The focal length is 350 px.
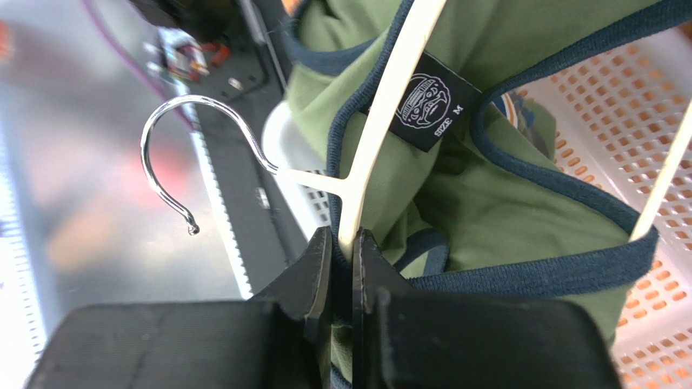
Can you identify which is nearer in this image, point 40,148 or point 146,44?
point 146,44

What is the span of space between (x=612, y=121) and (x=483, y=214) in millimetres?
155

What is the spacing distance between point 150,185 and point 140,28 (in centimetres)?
21.7

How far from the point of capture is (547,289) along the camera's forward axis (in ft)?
0.42

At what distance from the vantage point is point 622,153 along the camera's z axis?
27.8 cm

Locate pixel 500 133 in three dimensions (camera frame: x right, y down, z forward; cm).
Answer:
(9.4, -3.5, 20.5)

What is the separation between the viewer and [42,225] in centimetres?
51.0

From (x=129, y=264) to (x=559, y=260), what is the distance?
1.613ft

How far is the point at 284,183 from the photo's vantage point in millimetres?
285

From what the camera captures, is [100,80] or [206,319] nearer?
[206,319]

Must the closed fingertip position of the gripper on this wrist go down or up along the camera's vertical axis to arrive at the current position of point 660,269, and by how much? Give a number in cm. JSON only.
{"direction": "down", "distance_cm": 4.6}

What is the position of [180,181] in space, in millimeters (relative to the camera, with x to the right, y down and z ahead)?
(-203, -14, 438)

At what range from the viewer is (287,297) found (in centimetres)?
7.6

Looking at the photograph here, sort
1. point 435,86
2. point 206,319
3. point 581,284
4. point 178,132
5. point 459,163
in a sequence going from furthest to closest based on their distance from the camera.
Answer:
point 178,132 → point 459,163 → point 435,86 → point 581,284 → point 206,319

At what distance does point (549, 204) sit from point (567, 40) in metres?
0.08

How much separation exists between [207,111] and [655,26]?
0.41 m

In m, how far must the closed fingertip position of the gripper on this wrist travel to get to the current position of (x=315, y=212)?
0.14

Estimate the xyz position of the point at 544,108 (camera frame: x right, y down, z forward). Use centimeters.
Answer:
(18.1, -7.6, 30.9)

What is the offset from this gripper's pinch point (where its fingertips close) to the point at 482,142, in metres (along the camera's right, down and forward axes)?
(0.081, -0.046, 0.050)

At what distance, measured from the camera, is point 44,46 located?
52.7 cm

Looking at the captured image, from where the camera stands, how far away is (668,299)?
28.3 cm

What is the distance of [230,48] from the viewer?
42.1 cm

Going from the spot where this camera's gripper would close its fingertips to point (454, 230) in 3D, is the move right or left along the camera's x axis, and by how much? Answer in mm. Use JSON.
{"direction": "right", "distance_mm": 73}

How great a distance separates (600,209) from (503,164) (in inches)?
2.03

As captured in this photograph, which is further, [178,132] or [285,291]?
[178,132]

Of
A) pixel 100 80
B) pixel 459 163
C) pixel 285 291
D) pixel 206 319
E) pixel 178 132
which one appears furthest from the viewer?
pixel 100 80

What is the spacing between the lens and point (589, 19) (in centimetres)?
15.5
